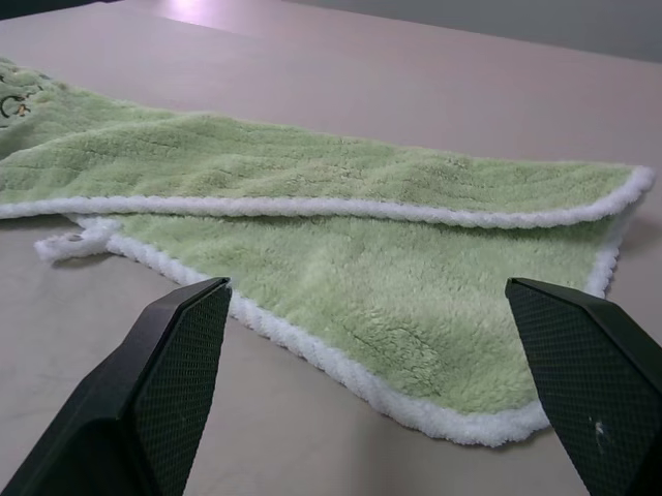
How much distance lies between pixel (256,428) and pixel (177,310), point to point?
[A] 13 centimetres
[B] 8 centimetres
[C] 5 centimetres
B
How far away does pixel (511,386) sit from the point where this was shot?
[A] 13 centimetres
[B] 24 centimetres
A
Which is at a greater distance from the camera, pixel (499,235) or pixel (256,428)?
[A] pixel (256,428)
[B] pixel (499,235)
B
